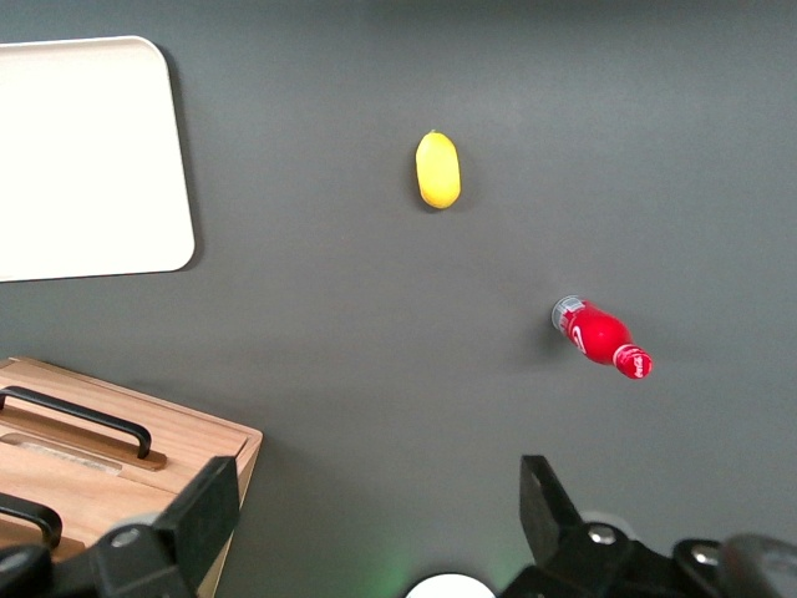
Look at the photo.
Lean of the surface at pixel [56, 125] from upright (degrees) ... 90°
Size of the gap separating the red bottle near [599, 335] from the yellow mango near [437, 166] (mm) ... 180 mm
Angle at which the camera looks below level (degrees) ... 78°
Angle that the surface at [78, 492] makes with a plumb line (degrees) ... 2°
